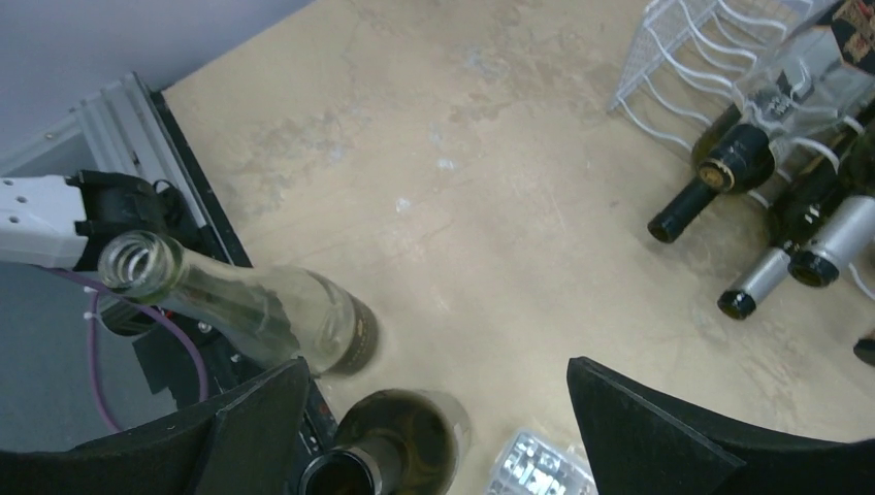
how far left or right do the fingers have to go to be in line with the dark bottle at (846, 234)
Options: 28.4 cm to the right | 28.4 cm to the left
28.4 cm to the right
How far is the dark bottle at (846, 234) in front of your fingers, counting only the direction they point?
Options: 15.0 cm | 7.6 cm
15.0 cm
